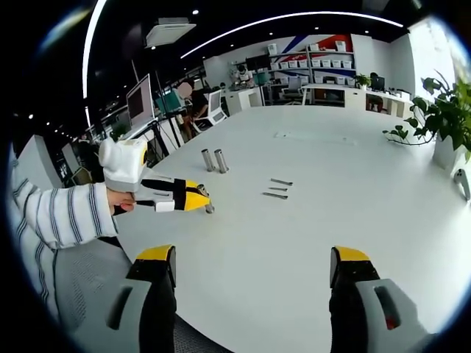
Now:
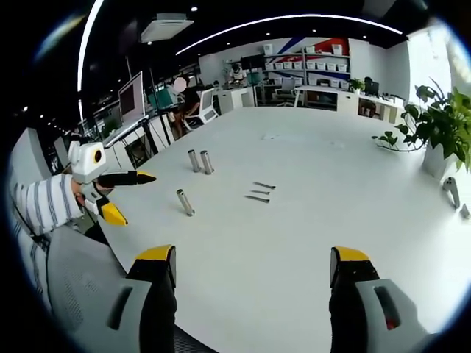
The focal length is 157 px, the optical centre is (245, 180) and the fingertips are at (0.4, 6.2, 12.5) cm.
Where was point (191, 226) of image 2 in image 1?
[209, 224]
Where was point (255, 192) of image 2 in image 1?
[272, 189]
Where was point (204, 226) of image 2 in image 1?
[222, 224]
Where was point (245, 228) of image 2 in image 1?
[264, 225]
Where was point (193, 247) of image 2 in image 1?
[209, 245]
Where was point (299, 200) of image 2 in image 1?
[316, 196]
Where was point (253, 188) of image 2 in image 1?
[270, 185]
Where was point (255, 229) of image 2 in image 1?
[274, 225]
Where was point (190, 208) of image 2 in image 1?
[210, 205]
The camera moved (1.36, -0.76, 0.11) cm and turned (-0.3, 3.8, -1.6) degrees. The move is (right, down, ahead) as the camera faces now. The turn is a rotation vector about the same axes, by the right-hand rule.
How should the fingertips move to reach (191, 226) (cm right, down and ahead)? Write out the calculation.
Match in image 1: (209, 224)
Lens distortion: small
Without the rotation = (209, 224) rotated by (0.3, -3.8, 1.6) degrees = (197, 223)
Parallax in x = 197 - 191 = 6 px, too small to triangulate
Depth by eye ≈ 28.2 cm
Right of the camera ≈ -10.4 cm
Down from the camera ≈ 8.9 cm
From the fingertips = (right, down, depth) - fingertips = (-10.4, 8.9, 28.2) - (0.4, 6.2, 12.5) = (-10.8, 2.7, 15.7) cm
Between the fingers? no
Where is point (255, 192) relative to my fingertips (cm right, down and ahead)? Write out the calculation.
Match in image 1: (272, 189)
Lens distortion: small
Without the rotation = (272, 189) rotated by (0.3, -3.8, 1.6) degrees = (261, 189)
Parallax in x = 261 - 255 = 6 px, too small to triangulate
Depth by eye ≈ 33.4 cm
Right of the camera = (x - centre x) * depth / focal length = (255 - 245) * 33.4 / 157 = 2.1 cm
Down from the camera = (y - centre y) * depth / focal length = (192 - 180) * 33.4 / 157 = 2.6 cm
From the fingertips = (right, down, depth) - fingertips = (2.1, 2.6, 33.4) - (0.4, 6.2, 12.5) = (1.7, -3.6, 20.9) cm
Between the fingers? no
